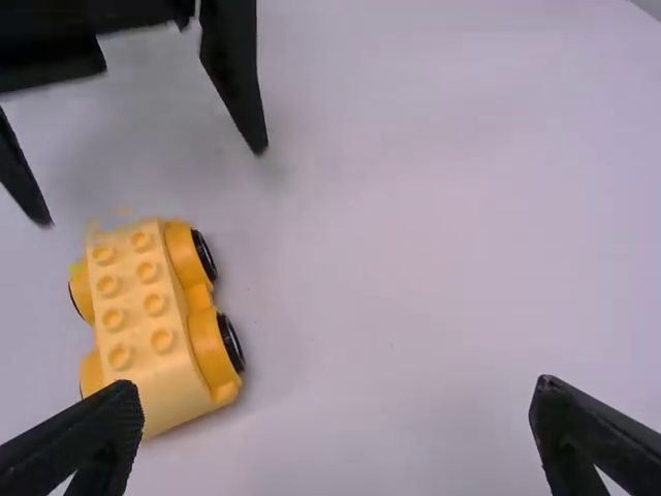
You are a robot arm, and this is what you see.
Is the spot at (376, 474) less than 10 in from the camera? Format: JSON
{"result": true}
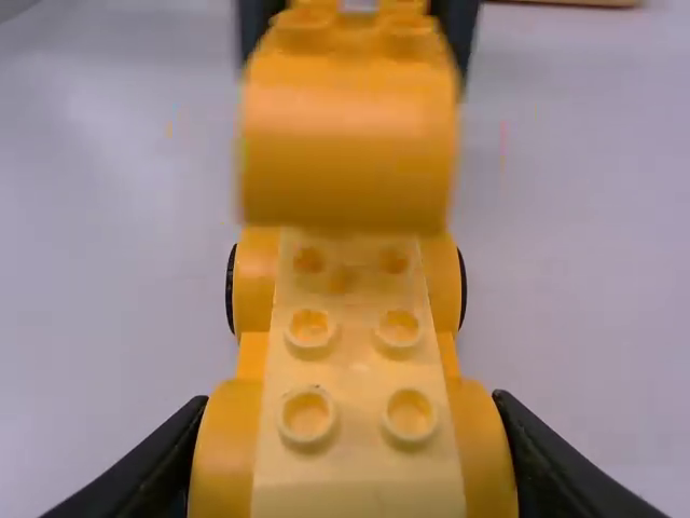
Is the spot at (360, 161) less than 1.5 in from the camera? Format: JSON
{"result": false}
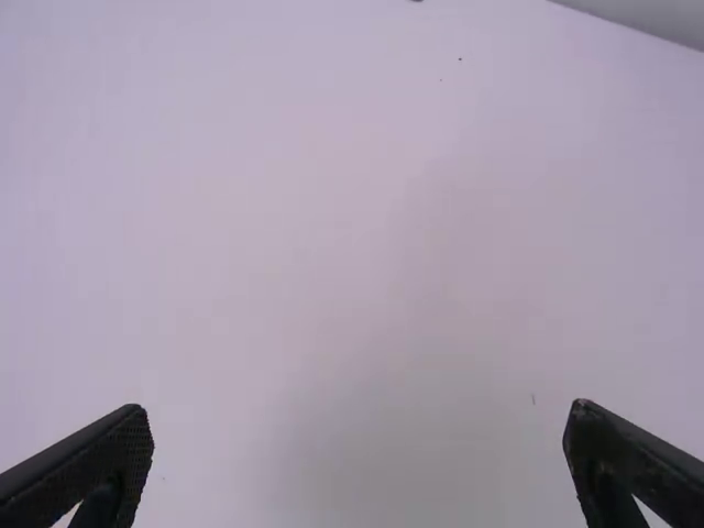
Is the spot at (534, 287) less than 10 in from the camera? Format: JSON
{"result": true}
